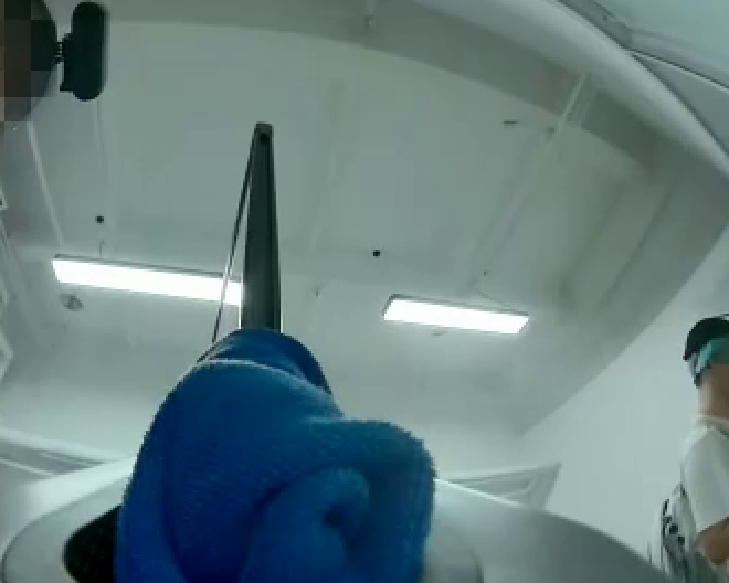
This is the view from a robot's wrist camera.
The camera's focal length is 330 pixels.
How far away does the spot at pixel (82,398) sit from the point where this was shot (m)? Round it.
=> That's 1.96 metres.
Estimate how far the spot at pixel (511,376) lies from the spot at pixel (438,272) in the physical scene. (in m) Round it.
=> Roughly 1.68 metres in a straight line.
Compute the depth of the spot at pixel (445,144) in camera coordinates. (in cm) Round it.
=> I'd say 203 centimetres.
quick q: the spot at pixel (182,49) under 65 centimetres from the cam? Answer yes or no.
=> no
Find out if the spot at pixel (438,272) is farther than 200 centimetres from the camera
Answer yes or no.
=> yes
